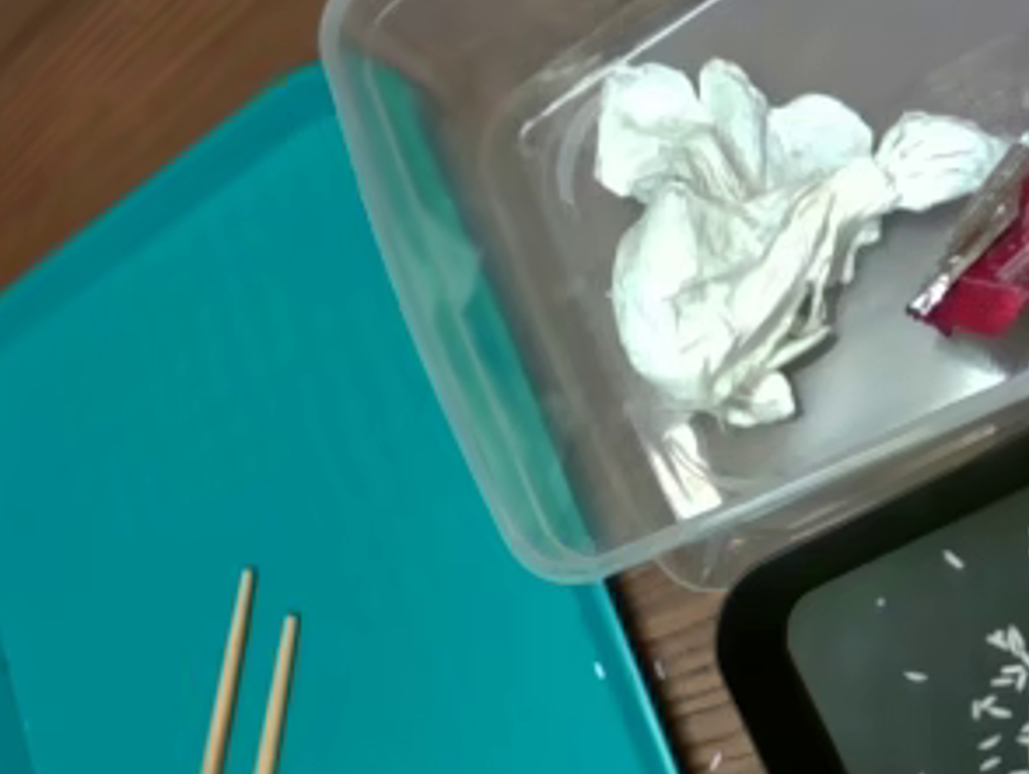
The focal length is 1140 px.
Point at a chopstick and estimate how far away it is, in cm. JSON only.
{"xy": [288, 635], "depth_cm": 43.6}
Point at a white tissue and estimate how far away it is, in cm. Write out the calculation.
Location: (771, 183)
Opposite edges: (727, 420), (808, 97)
Size in the image = sqrt((808 - 727)**2 + (420 - 97)**2) = 333 px
Physical size ~ 10.2 cm
Distance from the camera = focal length * physical size / size in the image = 1140 * 10.2 / 333 = 34.9 cm
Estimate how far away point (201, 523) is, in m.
0.464
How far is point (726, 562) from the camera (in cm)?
35.7
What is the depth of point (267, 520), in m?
0.448
